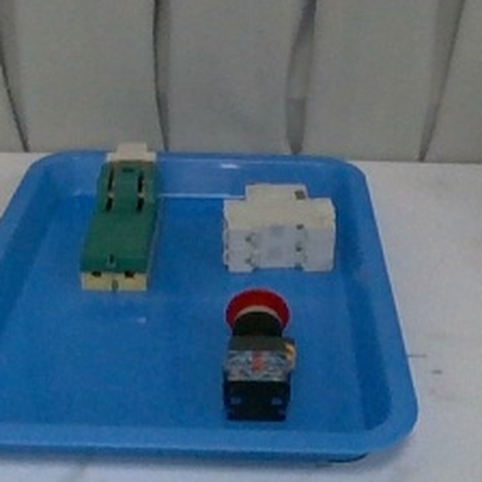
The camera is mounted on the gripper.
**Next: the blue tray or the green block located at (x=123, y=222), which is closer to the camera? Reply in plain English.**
The blue tray, by the look of it.

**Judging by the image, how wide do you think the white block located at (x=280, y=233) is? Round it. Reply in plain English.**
About 7 centimeters across.

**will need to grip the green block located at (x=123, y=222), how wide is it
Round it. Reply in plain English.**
Probably around 5 centimeters.

